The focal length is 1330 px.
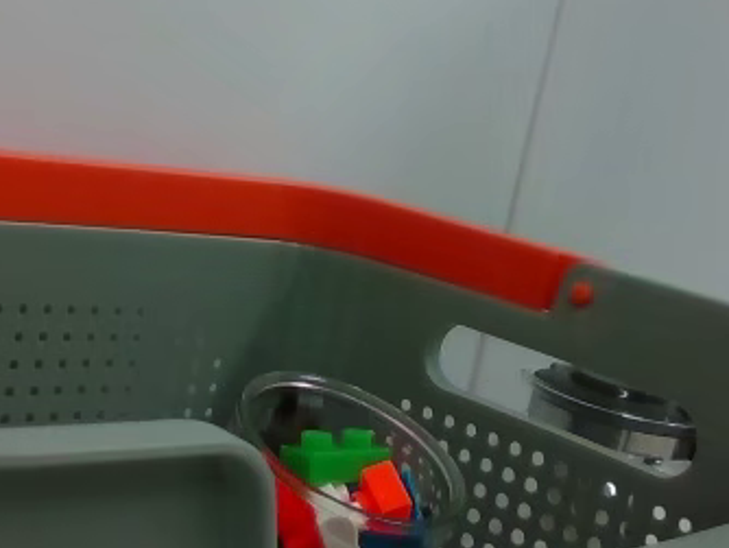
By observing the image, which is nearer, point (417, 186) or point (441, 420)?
point (441, 420)

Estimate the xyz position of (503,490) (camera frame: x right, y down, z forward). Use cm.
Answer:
(5.1, 8.0, 49.7)

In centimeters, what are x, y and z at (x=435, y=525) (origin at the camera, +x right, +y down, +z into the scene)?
(2.0, 7.3, 38.8)

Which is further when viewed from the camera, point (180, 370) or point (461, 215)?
point (461, 215)

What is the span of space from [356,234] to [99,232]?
0.112m

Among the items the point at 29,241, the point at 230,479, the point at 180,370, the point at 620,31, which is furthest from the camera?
the point at 620,31

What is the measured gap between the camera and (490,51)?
64.7 centimetres

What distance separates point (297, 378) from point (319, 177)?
16.9 centimetres

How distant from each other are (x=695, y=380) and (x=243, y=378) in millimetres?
180

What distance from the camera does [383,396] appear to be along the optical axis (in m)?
0.530

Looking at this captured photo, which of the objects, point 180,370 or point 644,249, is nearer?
point 180,370

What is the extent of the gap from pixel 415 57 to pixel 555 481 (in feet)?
0.709

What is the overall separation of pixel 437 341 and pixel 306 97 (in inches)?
4.76

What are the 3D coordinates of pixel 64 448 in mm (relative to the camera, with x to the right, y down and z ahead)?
(-38, 22, 164)

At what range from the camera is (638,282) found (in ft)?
1.535

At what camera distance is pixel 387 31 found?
588 millimetres

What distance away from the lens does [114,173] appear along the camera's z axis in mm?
473

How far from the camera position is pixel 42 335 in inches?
18.34

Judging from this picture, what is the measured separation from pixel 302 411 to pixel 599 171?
36.5cm

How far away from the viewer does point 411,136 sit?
0.620 metres

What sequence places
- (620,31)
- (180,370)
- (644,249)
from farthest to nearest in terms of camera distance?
(644,249) > (620,31) > (180,370)

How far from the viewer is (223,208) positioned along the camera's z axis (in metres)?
0.510

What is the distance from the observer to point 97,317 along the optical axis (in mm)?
478
